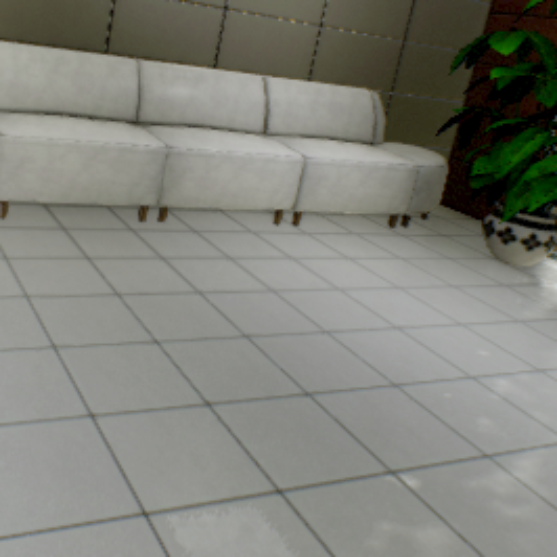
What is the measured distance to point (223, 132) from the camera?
17.3ft

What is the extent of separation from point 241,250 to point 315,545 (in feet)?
8.73

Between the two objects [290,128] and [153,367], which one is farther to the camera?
[290,128]

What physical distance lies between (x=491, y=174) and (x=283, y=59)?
1924mm

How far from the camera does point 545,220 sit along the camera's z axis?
572 centimetres

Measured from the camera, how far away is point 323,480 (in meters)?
2.60

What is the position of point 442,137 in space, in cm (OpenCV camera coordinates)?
(164, -152, 736)

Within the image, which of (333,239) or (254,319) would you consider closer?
(254,319)

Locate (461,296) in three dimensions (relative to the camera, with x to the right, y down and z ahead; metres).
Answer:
(1.14, 0.06, 4.90)

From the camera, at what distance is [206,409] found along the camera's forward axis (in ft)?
9.17

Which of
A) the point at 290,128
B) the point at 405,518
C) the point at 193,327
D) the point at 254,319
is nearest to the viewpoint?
the point at 405,518

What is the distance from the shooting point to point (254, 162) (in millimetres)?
5078

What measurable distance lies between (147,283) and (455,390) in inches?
63.6

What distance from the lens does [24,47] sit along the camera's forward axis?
444cm

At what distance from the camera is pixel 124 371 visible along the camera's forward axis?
288 centimetres

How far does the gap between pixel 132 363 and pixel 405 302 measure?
2.10m

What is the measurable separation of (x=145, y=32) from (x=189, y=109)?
0.72 metres

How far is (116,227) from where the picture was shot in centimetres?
455

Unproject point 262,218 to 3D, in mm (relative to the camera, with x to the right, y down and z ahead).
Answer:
(-158, -514, 5593)

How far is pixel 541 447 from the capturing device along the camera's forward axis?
129 inches

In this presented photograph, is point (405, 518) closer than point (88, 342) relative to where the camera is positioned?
Yes

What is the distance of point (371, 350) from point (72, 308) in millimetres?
1540

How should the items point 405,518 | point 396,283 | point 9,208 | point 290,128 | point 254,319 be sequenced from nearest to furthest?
1. point 405,518
2. point 254,319
3. point 9,208
4. point 396,283
5. point 290,128
